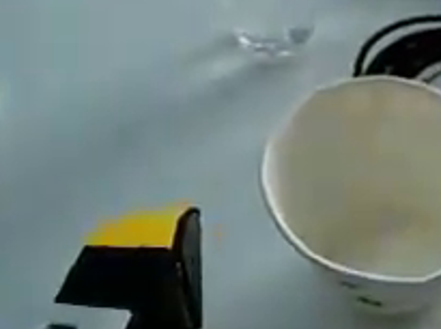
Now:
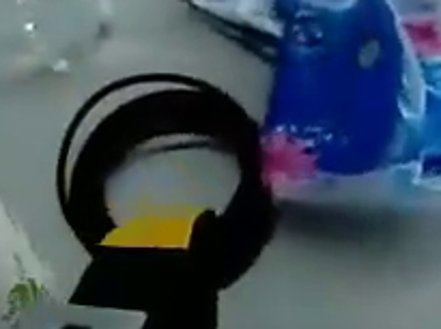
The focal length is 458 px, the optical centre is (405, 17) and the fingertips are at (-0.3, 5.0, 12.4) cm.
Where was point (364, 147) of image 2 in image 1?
out of view
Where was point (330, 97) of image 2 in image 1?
out of view
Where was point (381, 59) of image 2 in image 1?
out of view
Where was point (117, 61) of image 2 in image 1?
[334, 33]
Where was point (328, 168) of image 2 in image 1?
out of view
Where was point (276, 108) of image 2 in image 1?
out of view
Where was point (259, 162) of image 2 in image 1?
out of view
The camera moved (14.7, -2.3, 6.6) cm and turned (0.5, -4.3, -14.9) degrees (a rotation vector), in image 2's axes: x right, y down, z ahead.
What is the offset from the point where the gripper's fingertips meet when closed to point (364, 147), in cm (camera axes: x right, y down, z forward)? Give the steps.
Match in image 1: out of view, so can't triangulate
Depth ≈ 17.9 cm
Right of the camera ≈ -1.7 cm
Down from the camera ≈ 5.2 cm
Offset = (right, down, depth) - fingertips = (-1.7, 5.2, 17.9) - (-0.3, 5.0, 12.4) = (-1.4, 0.2, 5.5) cm
Between the fingers? no
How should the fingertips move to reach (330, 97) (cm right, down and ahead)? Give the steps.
Match in image 1: out of view, so can't triangulate
Depth ≈ 21.3 cm
Right of the camera = (x - centre x) * depth / focal length = (330 - 405) * 21.3 / 458 = -3.5 cm
Down from the camera = (y - centre y) * depth / focal length = (97 - 17) * 21.3 / 458 = 3.7 cm
Offset = (right, down, depth) - fingertips = (-3.5, 3.7, 21.3) - (-0.3, 5.0, 12.4) = (-3.2, -1.3, 8.9) cm
Between the fingers? no
